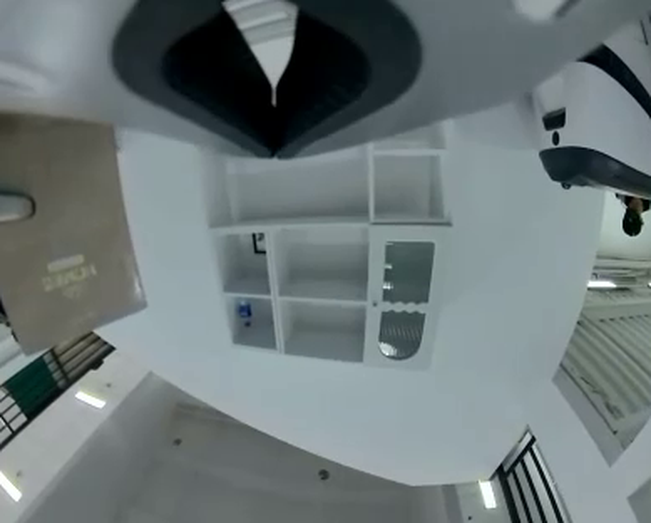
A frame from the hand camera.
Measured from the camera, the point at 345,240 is one hundred twenty-four centimetres away.
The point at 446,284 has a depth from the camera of one hundred twenty-six centimetres.
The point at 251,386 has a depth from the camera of one hundred sixty-seven centimetres.
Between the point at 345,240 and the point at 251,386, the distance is one hundred twenty-seven centimetres.
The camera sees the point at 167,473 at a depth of two hundred ninety-two centimetres.
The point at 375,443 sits one hundred seventy-one centimetres from the camera.
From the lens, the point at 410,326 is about one hundred four centimetres away.
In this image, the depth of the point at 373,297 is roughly one hundred three centimetres.
